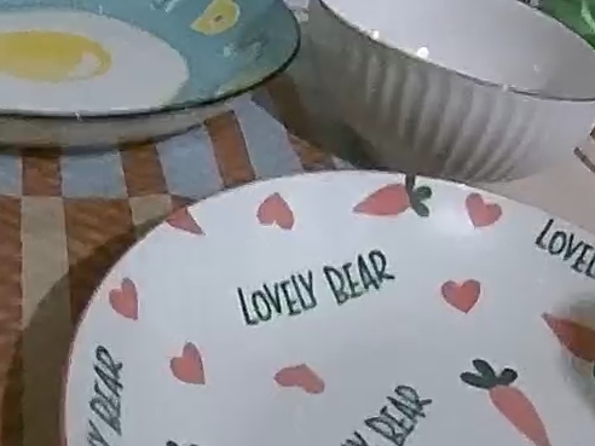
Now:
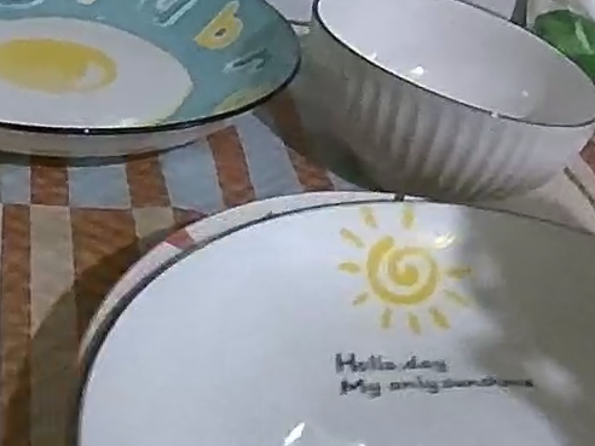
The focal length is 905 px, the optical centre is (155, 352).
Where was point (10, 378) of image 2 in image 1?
[0, 376]
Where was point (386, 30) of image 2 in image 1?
[390, 8]
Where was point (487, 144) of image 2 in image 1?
[500, 119]
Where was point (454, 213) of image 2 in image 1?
[462, 193]
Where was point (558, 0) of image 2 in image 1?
out of view
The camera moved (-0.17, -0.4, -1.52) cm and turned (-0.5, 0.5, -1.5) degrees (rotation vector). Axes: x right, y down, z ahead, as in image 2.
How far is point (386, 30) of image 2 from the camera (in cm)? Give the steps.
In image 1: (390, 8)
Lens distortion: too large to triangulate
Depth by eye ≈ 36.0 cm
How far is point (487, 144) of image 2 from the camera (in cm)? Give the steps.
In image 1: (500, 119)
Lens distortion: too large to triangulate
Depth by eye ≈ 29.1 cm
